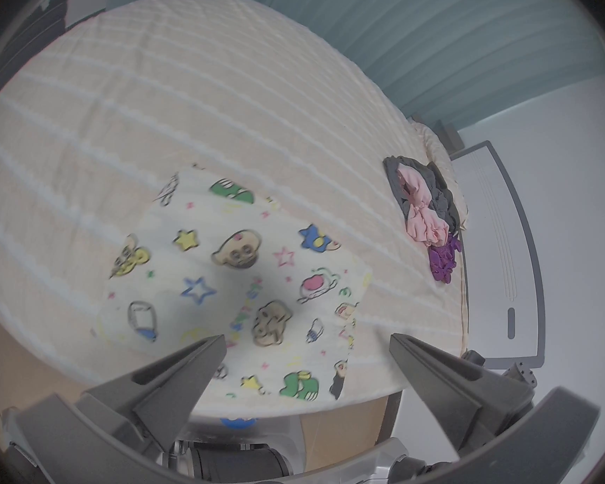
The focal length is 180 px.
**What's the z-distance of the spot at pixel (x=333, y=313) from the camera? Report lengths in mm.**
Close to 237 millimeters.

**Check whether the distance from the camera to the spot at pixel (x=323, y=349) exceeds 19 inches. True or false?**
false

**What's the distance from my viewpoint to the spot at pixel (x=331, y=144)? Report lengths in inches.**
The depth is 15.0 inches.

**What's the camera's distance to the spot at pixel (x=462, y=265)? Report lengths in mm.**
The depth is 847 millimeters.

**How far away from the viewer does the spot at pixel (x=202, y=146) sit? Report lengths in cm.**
About 21.9 centimeters.

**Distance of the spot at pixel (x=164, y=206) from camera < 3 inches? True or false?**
false

